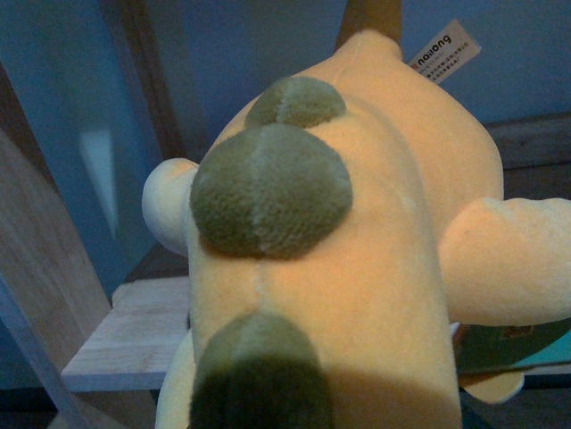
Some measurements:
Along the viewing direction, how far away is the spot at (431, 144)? 10.9 cm
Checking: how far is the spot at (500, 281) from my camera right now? 10.3 cm
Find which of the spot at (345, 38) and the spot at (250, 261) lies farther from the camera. The spot at (345, 38)
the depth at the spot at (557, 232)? 10.5 cm
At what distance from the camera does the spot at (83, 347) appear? 26.3 cm
